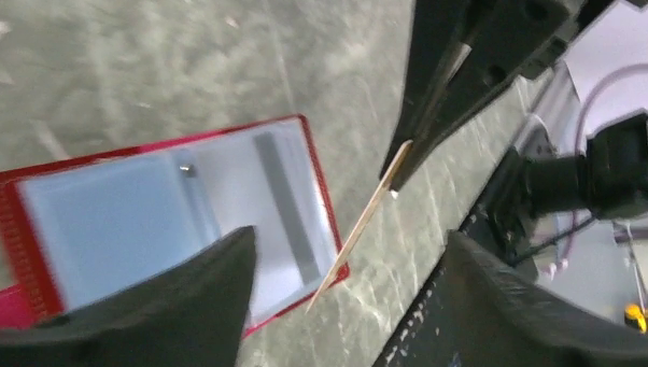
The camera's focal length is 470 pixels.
Estimate how far from the lens pixel (56, 98) is. Measure in cm. A rough figure will do. Number only.
=> 20
Give the depth of pixel (17, 73) relative to the camera. Measure in cm. A rough figure will do. Number only.
=> 19
What's the depth to pixel (168, 144)? Measure in cm. A rough figure will do. Number only.
=> 23
How far is pixel (175, 104) away from pixel (57, 191)? Measure in cm. A rough figure will do. Number only.
=> 7
How far back from the lens is pixel (57, 191)? Measure in cm. A rough figure will do. Number only.
=> 19
Find the real distance, not the image one, between pixel (168, 144) and pixel (56, 98). Measure in cm. A rough figure will do. Number only.
=> 5
Judging by depth only, is pixel (616, 318) nearer to the viewer than pixel (175, 104)? Yes or no?
=> No.
